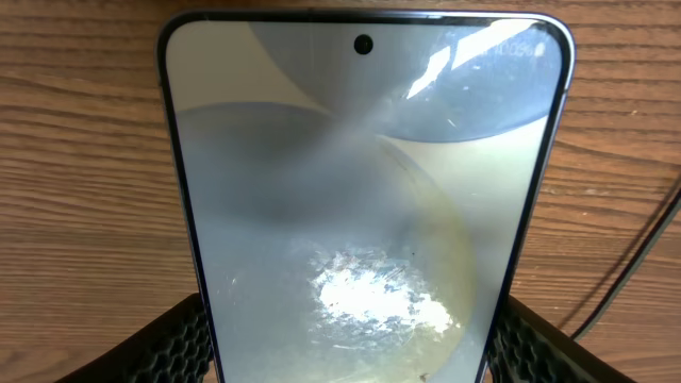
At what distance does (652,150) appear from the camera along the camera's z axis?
0.17 meters

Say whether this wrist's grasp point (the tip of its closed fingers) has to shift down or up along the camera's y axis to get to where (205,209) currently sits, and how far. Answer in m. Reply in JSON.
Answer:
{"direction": "up", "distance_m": 0.030}

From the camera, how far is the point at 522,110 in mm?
63

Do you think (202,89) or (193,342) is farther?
(193,342)

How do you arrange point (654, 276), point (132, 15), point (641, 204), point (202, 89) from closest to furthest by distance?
1. point (202, 89)
2. point (132, 15)
3. point (641, 204)
4. point (654, 276)

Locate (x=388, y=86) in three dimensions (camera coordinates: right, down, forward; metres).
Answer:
(0.009, -0.019, 0.062)

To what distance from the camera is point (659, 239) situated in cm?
20.0

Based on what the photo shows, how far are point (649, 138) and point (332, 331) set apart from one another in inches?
7.05

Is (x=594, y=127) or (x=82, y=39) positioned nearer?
(x=82, y=39)

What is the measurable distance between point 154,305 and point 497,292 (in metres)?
0.18

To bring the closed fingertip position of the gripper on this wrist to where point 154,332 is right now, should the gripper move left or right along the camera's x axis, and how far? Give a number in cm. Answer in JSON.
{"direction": "left", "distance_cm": 3.8}

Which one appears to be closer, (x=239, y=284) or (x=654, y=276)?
(x=239, y=284)

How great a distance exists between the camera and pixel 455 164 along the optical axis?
68 millimetres

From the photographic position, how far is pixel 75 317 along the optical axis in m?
0.19

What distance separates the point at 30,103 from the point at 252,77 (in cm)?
12.6

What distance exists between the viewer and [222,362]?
9.4 cm

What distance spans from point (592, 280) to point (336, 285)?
0.683 ft

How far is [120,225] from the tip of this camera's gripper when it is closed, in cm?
12.6

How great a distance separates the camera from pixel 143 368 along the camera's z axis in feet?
0.22

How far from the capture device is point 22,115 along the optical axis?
0.440 ft

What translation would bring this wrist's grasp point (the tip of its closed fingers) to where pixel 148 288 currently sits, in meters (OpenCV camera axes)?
(-0.103, 0.018, 0.090)

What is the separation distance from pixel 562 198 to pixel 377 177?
0.502 feet

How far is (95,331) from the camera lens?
19.9 cm

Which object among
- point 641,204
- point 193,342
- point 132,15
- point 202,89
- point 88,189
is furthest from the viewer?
point 641,204

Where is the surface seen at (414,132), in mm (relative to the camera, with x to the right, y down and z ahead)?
(14, -11, 65)

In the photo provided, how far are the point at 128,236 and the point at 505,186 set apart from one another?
17.0 centimetres

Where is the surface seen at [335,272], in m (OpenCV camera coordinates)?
(-0.001, 0.019, 0.080)
